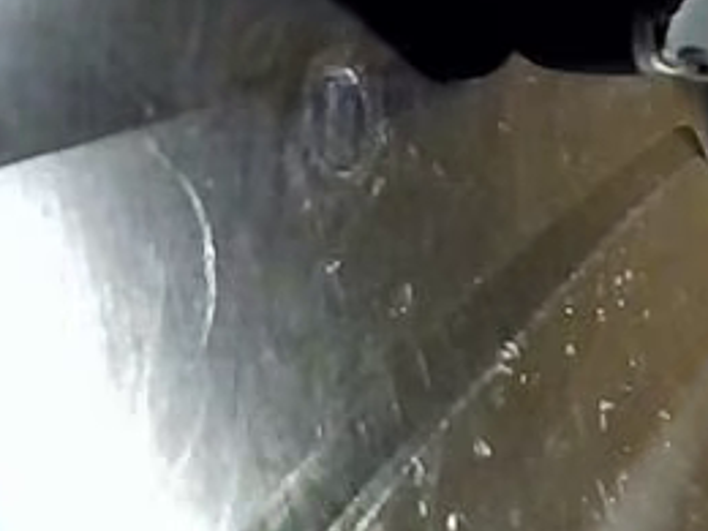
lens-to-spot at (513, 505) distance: 10.0 centimeters
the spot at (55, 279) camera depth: 5.9 centimeters
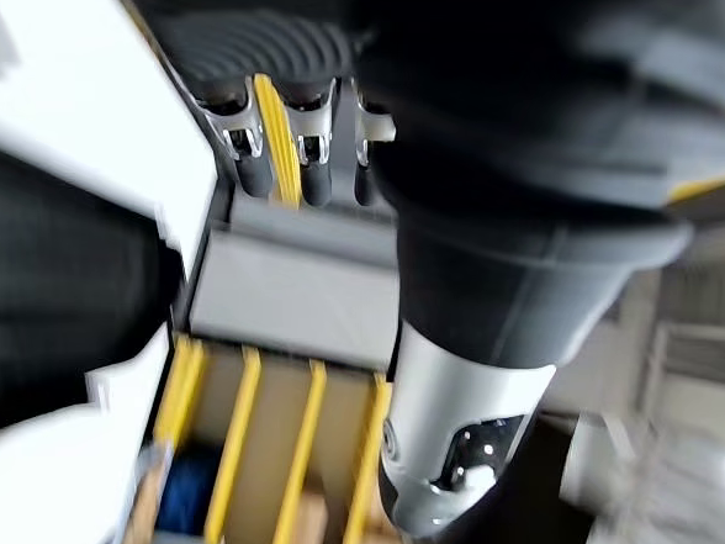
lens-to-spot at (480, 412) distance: 8.6 centimeters
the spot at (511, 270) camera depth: 6.3 centimeters
